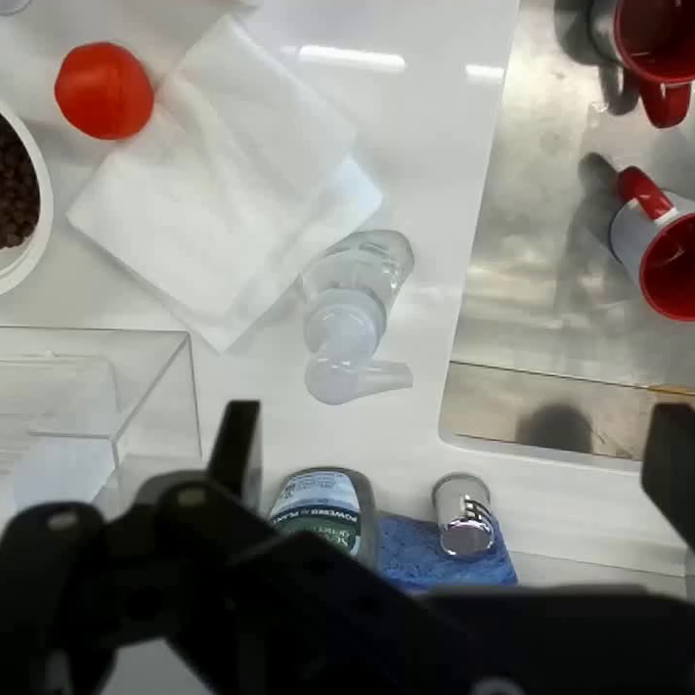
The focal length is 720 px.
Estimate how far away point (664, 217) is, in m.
0.479
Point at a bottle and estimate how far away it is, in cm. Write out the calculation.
Location: (325, 500)
Edge pixels: (282, 487), (378, 525)
Size in the image = √((378 - 282)² + (525 - 487)²) = 103 px
True size ≈ 8.2 cm
Depth = focal length · true size / size in the image = 720 · 8.2 / 103 = 57.3 cm
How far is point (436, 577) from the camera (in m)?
0.524
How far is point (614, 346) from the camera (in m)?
0.596
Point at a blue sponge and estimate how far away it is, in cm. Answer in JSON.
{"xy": [416, 566], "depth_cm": 53.5}
